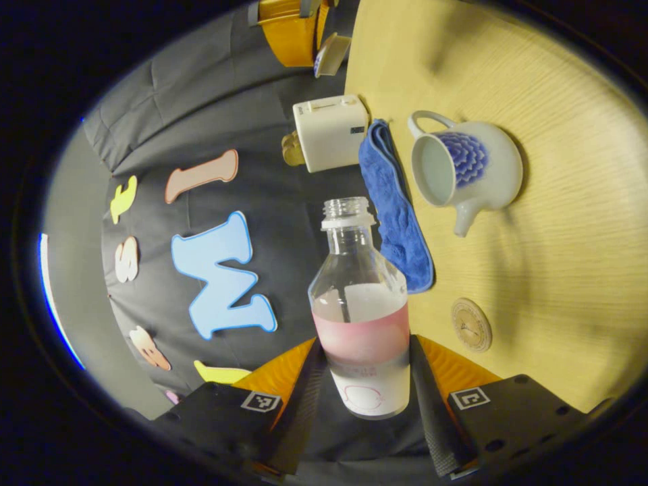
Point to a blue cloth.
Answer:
(395,209)

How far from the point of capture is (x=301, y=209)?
62.1cm

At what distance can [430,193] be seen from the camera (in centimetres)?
15.6

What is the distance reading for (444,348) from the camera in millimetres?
95

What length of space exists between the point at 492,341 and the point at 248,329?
604 millimetres

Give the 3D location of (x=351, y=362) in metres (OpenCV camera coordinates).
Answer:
(0.012, 0.072, 0.099)

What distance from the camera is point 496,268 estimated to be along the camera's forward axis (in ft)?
0.572

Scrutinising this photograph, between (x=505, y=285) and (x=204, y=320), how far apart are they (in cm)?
76.0

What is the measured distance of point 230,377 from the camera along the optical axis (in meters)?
0.546

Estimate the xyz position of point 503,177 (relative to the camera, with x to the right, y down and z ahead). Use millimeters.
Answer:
(127, -56, 110)

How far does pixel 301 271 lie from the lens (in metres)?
0.589

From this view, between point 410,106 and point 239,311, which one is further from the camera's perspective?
point 239,311

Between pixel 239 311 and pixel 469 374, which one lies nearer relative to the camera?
pixel 469 374

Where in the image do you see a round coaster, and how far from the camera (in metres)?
(471,325), 0.231 metres

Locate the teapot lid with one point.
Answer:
(333, 55)

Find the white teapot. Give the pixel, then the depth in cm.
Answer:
[466, 169], 11.3 cm

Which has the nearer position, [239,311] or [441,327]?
[441,327]

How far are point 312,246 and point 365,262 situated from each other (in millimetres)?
498

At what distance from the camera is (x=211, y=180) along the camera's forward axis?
0.678 metres

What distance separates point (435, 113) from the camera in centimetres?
14.8

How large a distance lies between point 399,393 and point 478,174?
0.181m
